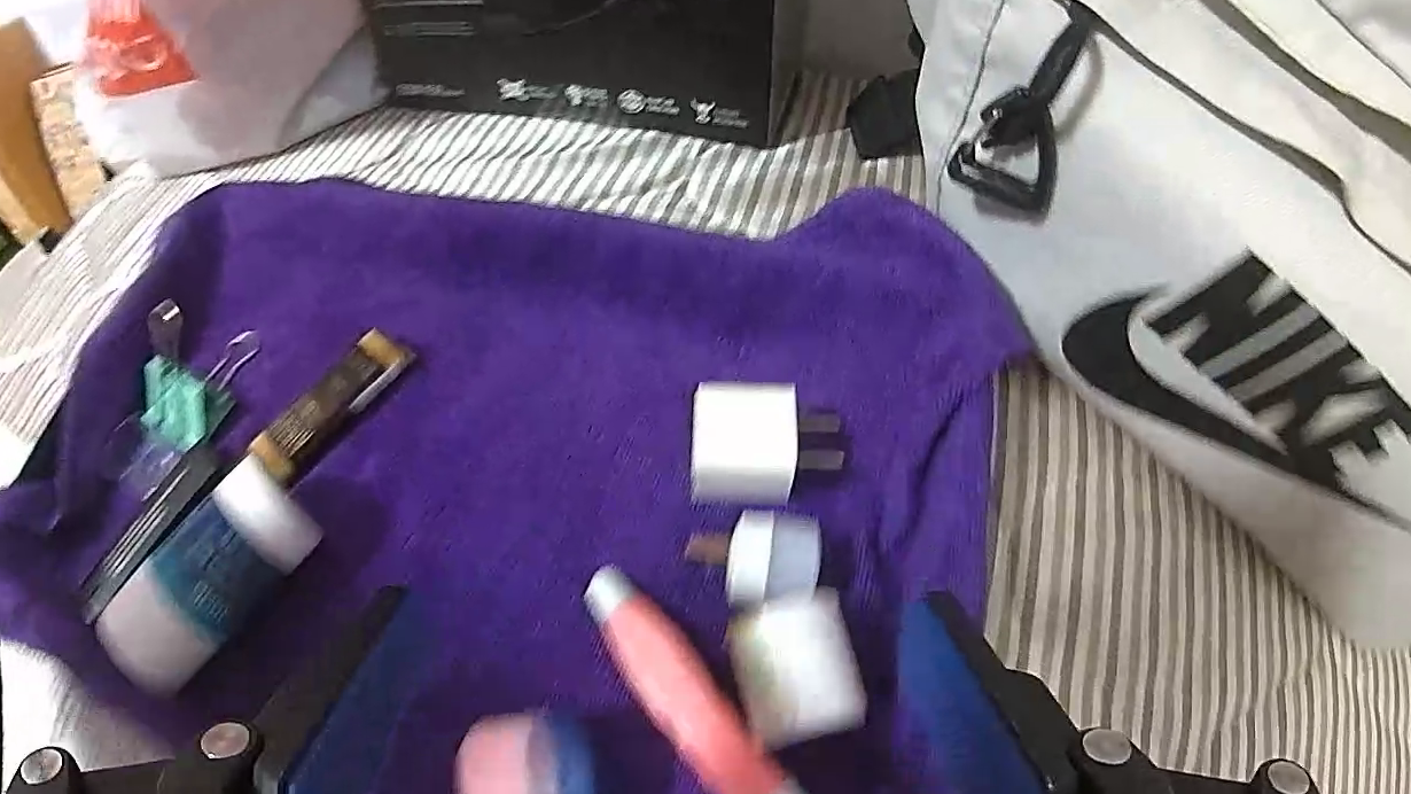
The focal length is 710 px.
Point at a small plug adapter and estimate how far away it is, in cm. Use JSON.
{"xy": [774, 560], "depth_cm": 17.6}
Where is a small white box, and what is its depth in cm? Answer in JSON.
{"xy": [797, 663], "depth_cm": 15.6}
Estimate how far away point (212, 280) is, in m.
0.266
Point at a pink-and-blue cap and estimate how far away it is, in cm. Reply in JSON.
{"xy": [528, 784], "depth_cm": 15.0}
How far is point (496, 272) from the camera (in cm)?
25.1
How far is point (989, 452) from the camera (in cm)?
18.2
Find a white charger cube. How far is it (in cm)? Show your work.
Position in the image: (746, 451)
Opposite edges: (692, 442), (799, 446)
Span in the image = sqrt((799 - 692)^2 + (446 - 442)^2) = 107 px
Actual span ≈ 2.9 cm
Distance from the camera = focal length * actual span / span in the image = 710 * 2.9 / 107 = 19.2 cm
